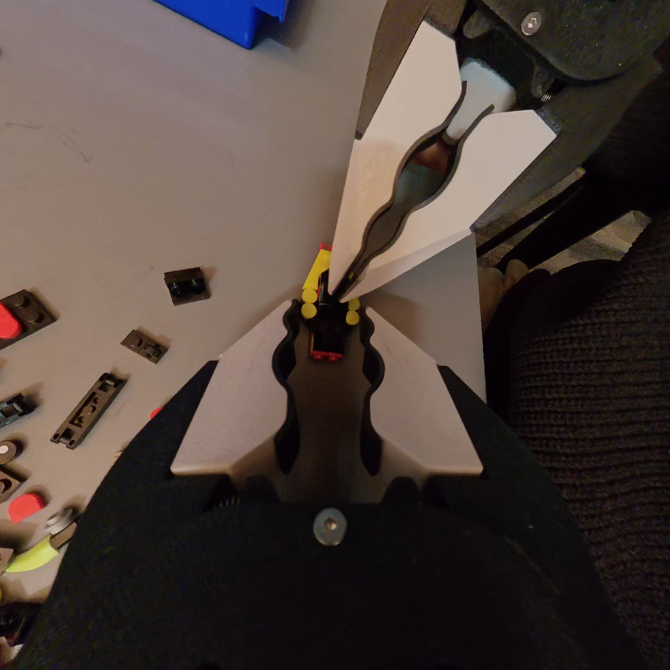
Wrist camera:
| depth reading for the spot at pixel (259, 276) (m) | 0.151 |
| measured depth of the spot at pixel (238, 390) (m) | 0.083 |
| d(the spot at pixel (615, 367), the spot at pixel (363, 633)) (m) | 0.170 |
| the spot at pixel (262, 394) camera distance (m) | 0.082 |
